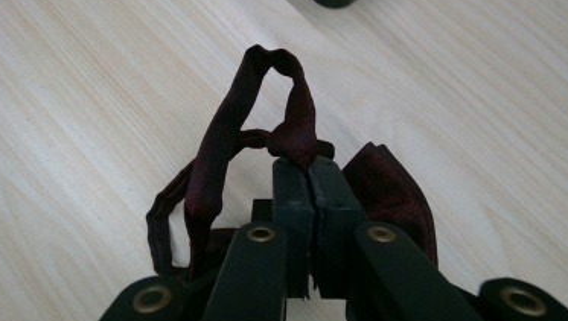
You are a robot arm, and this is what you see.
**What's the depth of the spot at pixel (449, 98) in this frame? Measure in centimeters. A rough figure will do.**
Approximately 21 centimeters.

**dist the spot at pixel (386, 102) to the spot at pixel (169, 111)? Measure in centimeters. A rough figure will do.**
roughly 13 centimeters

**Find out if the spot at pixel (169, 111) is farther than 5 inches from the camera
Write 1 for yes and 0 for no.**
1

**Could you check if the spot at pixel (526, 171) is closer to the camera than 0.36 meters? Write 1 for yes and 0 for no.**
1

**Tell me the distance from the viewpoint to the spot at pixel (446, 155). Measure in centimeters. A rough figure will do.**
The spot at pixel (446, 155) sits about 20 centimeters away.

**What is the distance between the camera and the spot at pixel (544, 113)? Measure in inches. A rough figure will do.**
I'd estimate 8 inches.

